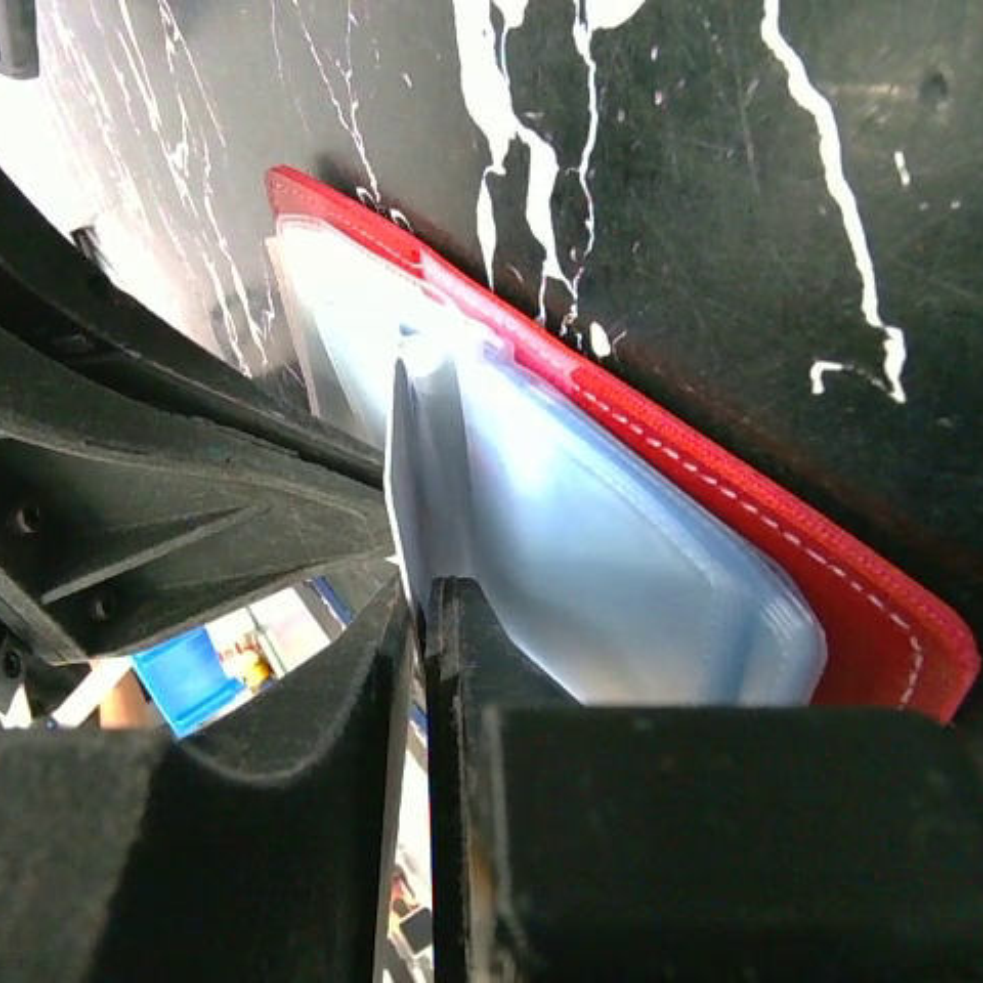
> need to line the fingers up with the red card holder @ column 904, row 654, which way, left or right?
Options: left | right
right
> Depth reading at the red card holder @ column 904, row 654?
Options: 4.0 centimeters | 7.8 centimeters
7.8 centimeters
